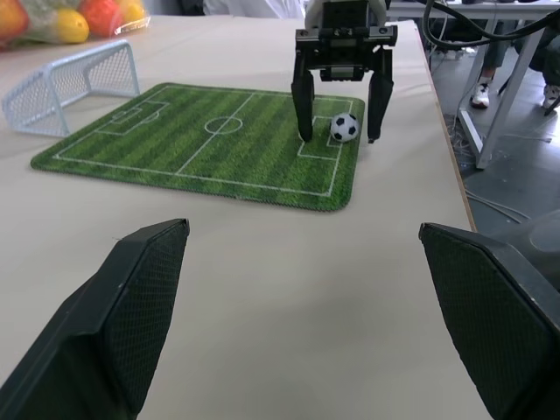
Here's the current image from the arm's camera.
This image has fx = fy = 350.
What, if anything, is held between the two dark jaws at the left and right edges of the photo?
Nothing
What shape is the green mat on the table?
Rectangle with rounded corners
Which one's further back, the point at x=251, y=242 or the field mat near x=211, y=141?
It would be the field mat near x=211, y=141.
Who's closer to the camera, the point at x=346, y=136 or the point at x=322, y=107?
It's the point at x=346, y=136.
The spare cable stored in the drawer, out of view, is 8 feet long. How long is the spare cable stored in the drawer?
The spare cable is 8 feet long.
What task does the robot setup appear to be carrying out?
Playing miniature soccer
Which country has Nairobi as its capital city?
Kenya
